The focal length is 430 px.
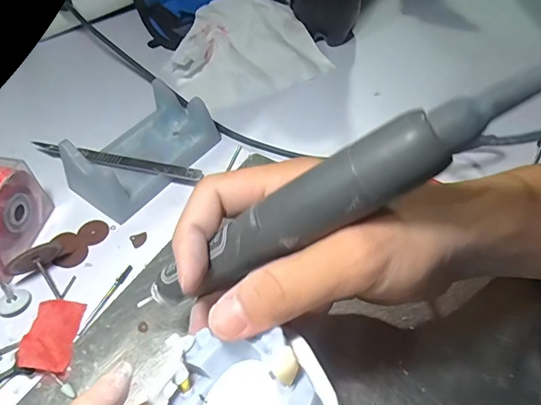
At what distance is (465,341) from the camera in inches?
9.47

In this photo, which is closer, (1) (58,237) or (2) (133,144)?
(1) (58,237)

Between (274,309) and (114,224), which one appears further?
(114,224)

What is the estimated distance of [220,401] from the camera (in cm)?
17.3

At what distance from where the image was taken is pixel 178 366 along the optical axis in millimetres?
177

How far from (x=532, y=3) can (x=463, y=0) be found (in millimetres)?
69

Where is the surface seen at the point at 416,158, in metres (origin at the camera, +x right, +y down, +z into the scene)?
(0.050, -0.015, 0.149)

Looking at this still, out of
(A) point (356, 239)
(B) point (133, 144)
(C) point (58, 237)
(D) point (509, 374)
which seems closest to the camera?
(A) point (356, 239)

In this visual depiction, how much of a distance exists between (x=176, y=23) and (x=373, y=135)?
1.142 feet

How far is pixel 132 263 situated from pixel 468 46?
1.260ft

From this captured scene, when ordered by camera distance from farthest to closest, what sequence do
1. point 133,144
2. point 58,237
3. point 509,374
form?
point 133,144
point 58,237
point 509,374

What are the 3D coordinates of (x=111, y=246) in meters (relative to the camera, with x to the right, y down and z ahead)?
(-0.107, 0.030, 0.290)

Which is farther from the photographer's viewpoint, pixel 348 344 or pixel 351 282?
pixel 348 344

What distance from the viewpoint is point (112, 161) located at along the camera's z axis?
32.0 centimetres

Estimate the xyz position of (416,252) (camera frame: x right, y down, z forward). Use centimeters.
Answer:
(5.8, 2.0, 17.1)

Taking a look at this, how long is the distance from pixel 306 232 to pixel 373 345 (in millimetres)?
107

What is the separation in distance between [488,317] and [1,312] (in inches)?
11.36

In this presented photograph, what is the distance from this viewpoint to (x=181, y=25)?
1.439ft

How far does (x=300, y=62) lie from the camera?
0.407 metres

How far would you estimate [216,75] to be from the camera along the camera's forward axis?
1.312 feet

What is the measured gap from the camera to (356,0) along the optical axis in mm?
407

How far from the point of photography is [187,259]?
0.180 metres

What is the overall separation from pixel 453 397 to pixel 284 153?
0.200 metres
